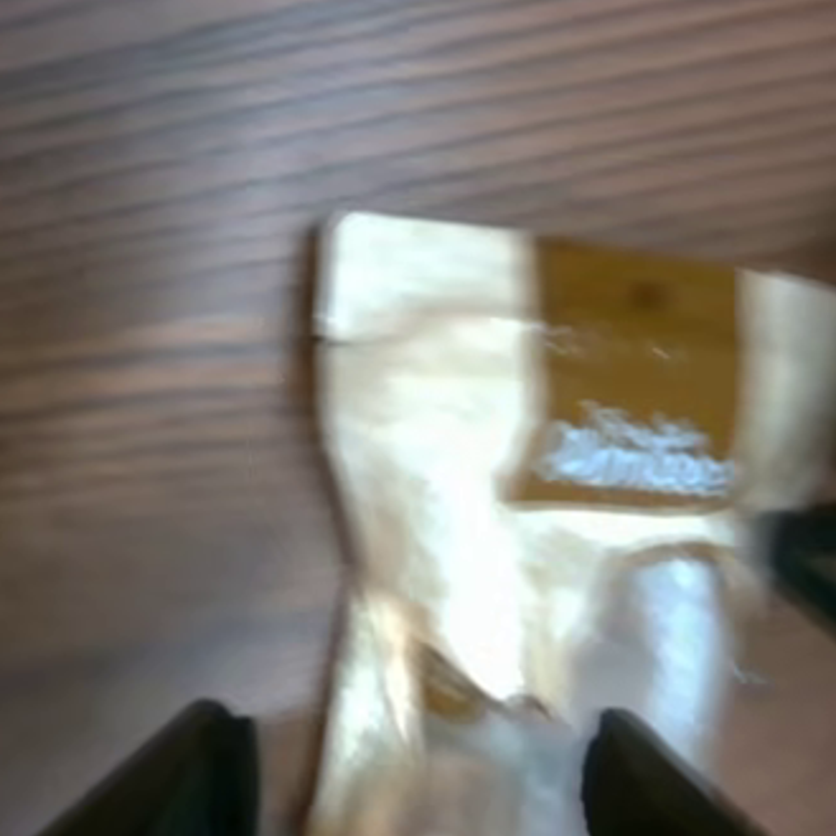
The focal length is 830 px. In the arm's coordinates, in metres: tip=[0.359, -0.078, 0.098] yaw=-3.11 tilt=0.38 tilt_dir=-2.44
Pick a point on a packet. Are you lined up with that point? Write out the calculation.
Packet: pixel (588, 395)
Where the gripper would land: (270, 494)
Error right in the picture ≈ 0.070 m
Error up in the picture ≈ 0.025 m
Picture right, in the arm's axes = (cos(yaw), sin(yaw)) = (cos(-3.11), sin(-3.11)) = (-1.000, -0.032)
Picture up, in the arm's axes = (-sin(yaw), cos(yaw)) = (0.032, -1.000)
Move = error right * picture right + error up * picture up = 0.070 * (-1.000, -0.032) + 0.025 * (0.032, -1.000) = (-0.069, -0.027) m
New position = tip + move = (0.359, -0.078) + (-0.069, -0.027) = (0.290, -0.105) m
Length of the move = sqrt((-0.069)^2 + (-0.027)^2) = 0.074 m
Lined up (within 0.02 m)? 0.074 >= 0.02, so no
